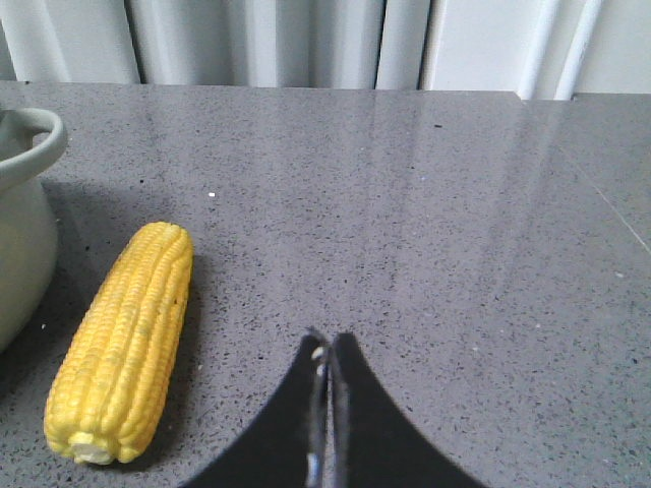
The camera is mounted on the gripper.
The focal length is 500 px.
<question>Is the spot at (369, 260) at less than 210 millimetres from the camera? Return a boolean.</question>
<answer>false</answer>
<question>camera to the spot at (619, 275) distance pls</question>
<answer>The depth is 14.5 inches.</answer>
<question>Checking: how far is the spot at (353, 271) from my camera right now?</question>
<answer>Estimated at 14.1 inches.</answer>
